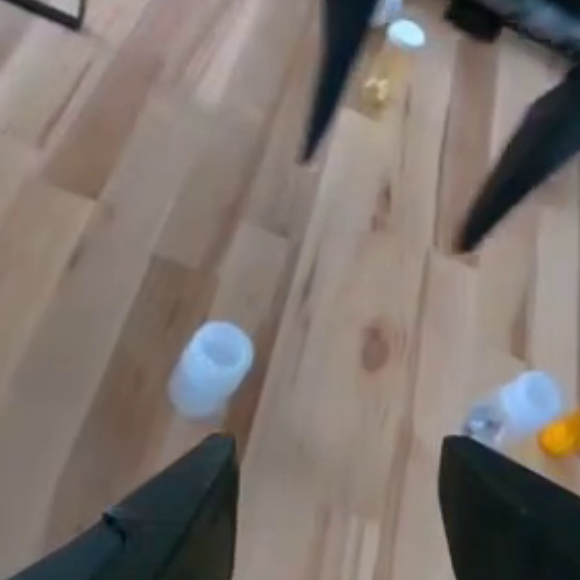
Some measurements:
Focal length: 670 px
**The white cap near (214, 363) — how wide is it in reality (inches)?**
Around 1.2 inches across.

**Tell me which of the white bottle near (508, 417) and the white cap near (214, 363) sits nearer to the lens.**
The white cap sits closer.

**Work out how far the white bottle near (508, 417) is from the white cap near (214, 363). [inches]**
I'd say 7.2 inches.

